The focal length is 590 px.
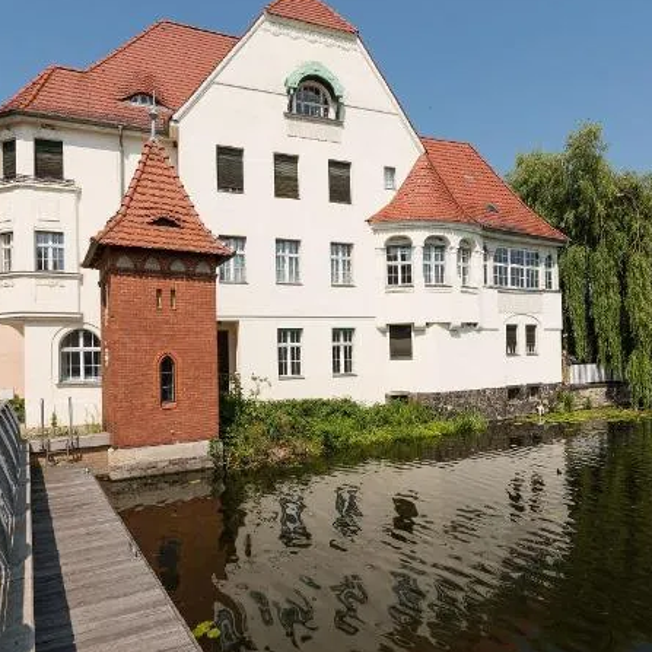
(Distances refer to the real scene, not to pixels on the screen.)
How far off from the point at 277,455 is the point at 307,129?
42.3ft

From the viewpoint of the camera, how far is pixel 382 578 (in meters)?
8.57

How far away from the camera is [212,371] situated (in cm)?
1683

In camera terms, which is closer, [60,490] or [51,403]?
[60,490]

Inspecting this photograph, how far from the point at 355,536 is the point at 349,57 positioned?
20068 mm

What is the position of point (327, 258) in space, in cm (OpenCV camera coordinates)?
(9, -263, 2341)

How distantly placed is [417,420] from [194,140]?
43.1 feet

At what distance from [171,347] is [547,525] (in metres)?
10.5

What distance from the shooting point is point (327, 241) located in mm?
23431

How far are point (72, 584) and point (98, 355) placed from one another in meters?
14.5

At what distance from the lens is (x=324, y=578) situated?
28.3 feet

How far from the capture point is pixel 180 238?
16.7m

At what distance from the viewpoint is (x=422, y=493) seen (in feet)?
44.6

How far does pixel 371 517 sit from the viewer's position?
1177cm

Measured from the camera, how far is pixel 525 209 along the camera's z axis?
28.6 m

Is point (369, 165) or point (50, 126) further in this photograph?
point (369, 165)

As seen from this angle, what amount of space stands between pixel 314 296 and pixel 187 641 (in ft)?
59.5

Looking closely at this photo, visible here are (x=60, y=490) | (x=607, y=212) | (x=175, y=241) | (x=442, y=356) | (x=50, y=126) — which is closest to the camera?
(x=60, y=490)

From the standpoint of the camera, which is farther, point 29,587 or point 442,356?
point 442,356

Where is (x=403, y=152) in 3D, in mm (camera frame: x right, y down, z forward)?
(3329, -7374, 25308)

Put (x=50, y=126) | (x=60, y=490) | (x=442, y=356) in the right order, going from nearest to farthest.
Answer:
(x=60, y=490)
(x=50, y=126)
(x=442, y=356)

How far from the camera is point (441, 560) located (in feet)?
30.3

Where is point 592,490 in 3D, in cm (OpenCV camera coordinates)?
(634, 391, 1343)
